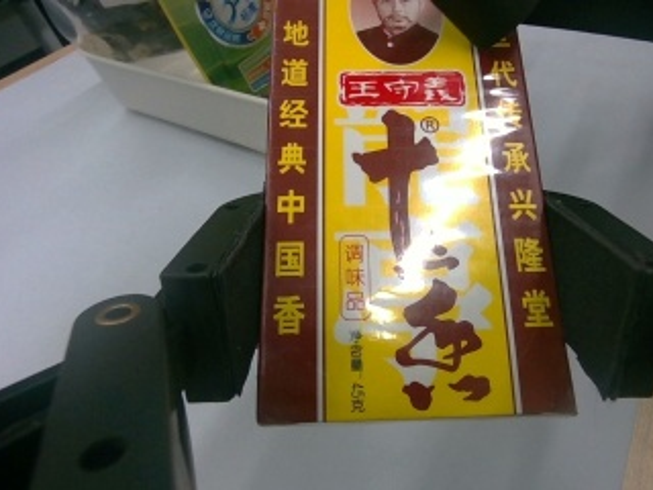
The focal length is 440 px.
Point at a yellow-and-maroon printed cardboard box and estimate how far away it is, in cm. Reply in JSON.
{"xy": [413, 321], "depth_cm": 8.5}
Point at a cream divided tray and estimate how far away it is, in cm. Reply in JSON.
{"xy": [160, 86], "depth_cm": 27.0}
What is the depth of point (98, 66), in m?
0.29
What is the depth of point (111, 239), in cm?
24.6
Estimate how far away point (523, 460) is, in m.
0.15
